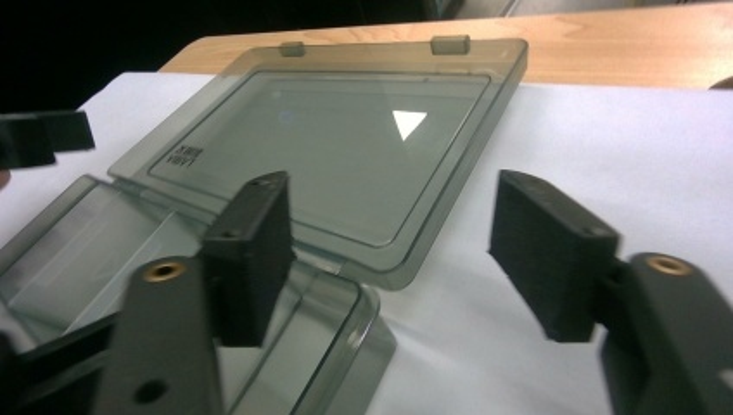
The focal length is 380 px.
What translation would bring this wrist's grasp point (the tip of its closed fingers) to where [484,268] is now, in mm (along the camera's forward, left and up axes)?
(26, -35, -16)

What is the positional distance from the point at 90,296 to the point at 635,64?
304 millimetres

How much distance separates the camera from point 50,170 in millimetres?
333

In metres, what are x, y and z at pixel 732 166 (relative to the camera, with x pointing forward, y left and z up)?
(0.129, -0.127, 0.014)

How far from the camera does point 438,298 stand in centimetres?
13.8

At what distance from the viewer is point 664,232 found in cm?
12.4

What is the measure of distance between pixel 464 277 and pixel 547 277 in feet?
0.213

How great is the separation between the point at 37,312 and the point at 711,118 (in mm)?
285

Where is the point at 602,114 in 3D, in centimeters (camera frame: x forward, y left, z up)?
(16.2, -10.3, 4.0)

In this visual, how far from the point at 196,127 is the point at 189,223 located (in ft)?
0.504

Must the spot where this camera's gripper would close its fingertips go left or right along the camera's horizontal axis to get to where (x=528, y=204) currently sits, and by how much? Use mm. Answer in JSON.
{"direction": "right", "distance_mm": 26}

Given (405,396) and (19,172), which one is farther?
(19,172)

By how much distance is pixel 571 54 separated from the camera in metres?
0.225

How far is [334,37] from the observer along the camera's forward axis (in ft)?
1.151

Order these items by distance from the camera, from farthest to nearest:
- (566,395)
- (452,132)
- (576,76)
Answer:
(576,76) → (452,132) → (566,395)

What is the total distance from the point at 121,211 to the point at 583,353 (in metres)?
0.200

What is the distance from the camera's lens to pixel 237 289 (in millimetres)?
69

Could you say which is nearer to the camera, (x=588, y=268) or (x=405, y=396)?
(x=588, y=268)

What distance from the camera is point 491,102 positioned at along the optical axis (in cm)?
18.6

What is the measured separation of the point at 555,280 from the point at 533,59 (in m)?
0.205

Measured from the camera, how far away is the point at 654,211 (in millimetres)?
129

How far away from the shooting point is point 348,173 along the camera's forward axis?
19.1 centimetres

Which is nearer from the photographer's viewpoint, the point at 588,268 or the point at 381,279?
the point at 588,268

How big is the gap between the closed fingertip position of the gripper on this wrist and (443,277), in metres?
0.041

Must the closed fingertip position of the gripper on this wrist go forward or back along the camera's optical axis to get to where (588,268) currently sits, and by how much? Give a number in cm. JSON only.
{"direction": "back", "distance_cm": 4.4}

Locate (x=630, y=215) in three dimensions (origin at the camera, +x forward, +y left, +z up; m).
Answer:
(0.131, -0.093, -0.003)

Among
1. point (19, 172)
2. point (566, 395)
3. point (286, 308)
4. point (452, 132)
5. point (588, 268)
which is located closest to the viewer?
point (588, 268)
